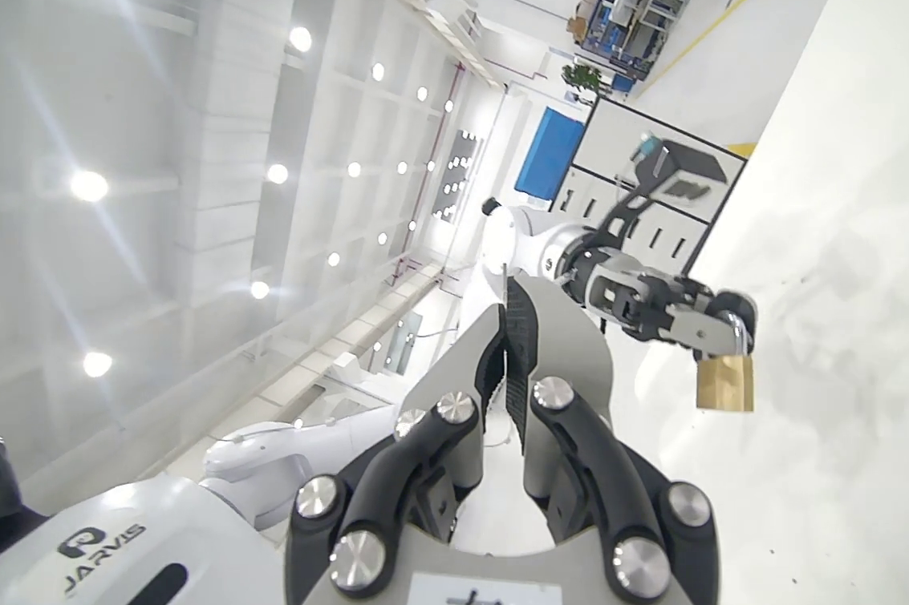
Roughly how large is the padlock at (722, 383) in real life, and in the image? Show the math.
Actual size ≈ 3.4 cm
Edge pixels: (696, 383), (753, 383)
Apparent size = 753 - 696 = 57 px
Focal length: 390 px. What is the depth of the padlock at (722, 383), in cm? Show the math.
Distance = focal length * actual size / apparent size = 390 * 3.4 / 57 = 23.3 cm
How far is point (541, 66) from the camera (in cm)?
564.4
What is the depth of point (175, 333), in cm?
344.8
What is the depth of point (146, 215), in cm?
283.7
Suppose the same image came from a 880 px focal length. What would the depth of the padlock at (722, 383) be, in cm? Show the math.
Distance = focal length * actual size / apparent size = 880 * 3.4 / 57 = 52.5 cm
